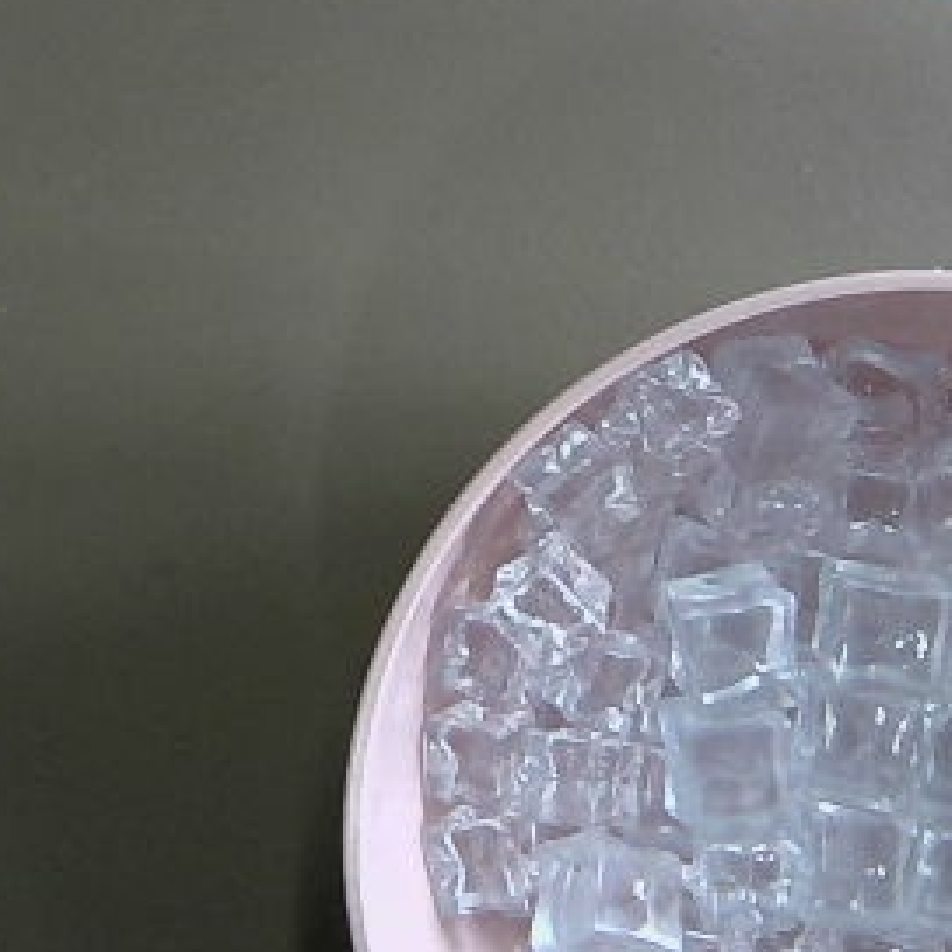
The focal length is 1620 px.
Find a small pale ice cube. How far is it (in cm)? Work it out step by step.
Location: (610, 901)
Endpoints: (537, 904), (680, 904)
Size in the image = 680 − 537 = 143 px
True size ≈ 2.9 cm
Depth = focal length × true size ÷ size in the image = 1620 × 2.9 ÷ 143 = 32.9 cm
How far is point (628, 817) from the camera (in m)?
0.331
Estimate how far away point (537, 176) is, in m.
0.379
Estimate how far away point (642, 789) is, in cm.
33.0
